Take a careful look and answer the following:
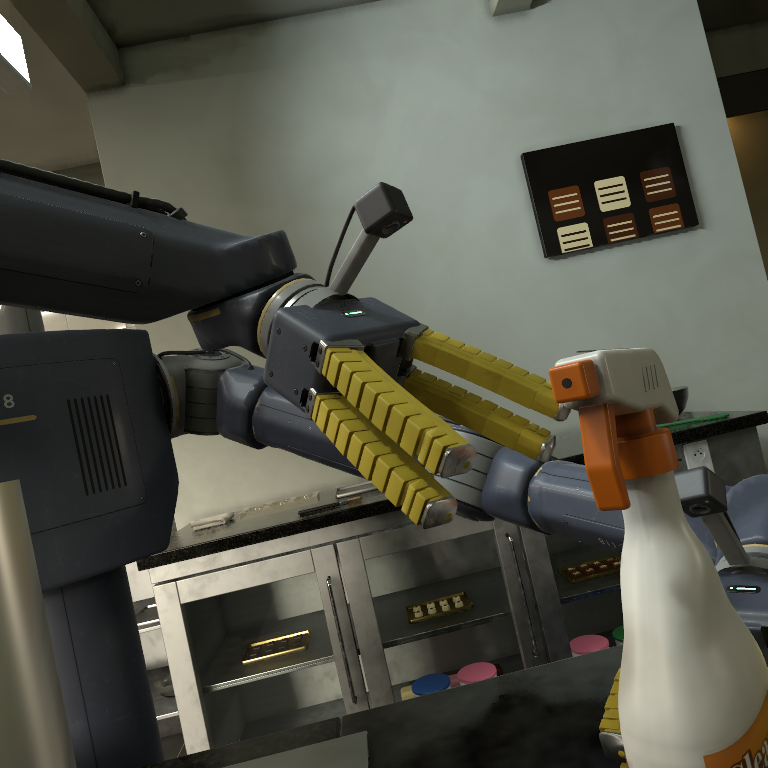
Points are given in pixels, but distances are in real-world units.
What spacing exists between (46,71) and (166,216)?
8.931 feet

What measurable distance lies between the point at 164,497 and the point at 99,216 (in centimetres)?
54.5

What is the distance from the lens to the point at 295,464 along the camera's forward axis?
2.412 metres

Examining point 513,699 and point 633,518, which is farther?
point 513,699

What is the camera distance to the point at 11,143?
296.8cm

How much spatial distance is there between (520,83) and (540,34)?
0.232m

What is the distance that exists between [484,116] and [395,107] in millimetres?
372

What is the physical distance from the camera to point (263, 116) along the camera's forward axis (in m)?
2.480

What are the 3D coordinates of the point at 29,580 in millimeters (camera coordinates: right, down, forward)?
(-126, 70, 215)

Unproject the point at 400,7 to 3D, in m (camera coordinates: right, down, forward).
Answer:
(0.069, -1.570, 2.532)

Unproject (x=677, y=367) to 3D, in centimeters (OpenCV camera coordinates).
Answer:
(121.3, -6.8, 251.0)

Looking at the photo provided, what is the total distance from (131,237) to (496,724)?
0.450 metres

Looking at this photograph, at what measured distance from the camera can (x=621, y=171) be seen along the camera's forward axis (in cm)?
251.1

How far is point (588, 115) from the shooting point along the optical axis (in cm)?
254.8

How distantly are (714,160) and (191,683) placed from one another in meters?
2.789

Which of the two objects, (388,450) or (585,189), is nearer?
(388,450)

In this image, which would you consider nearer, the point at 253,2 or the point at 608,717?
the point at 608,717

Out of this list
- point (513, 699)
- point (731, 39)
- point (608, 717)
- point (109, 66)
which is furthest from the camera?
point (731, 39)

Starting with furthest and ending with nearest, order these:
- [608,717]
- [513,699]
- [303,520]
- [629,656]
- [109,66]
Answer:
1. [109,66]
2. [303,520]
3. [513,699]
4. [608,717]
5. [629,656]

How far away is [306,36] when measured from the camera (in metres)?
2.506

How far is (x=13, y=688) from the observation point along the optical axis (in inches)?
7.97

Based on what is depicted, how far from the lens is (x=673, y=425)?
2019mm

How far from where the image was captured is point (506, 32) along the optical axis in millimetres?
2550
